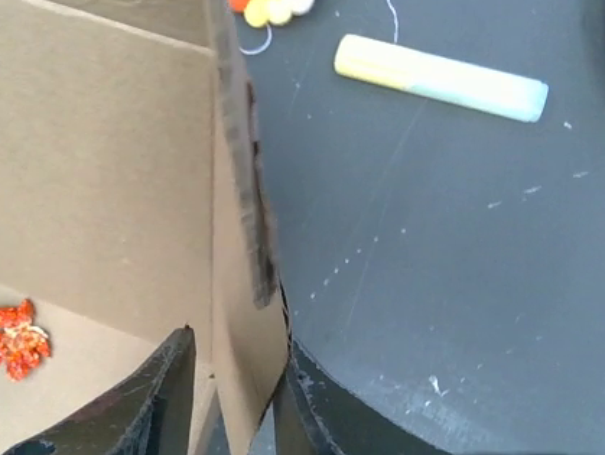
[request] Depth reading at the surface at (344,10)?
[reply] 355 mm, roughly.
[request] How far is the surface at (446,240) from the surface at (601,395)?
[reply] Looks like 116 mm.
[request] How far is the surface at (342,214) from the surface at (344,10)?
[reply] Somewhere around 126 mm.
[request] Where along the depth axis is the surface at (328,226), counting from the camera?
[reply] The camera is 334 mm from the surface at (328,226).
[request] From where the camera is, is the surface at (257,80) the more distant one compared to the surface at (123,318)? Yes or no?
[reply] yes
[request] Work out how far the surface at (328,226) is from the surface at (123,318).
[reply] Straight line: 128 mm.
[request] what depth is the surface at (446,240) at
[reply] Maybe 330 mm.
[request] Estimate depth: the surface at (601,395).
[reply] 314 mm.
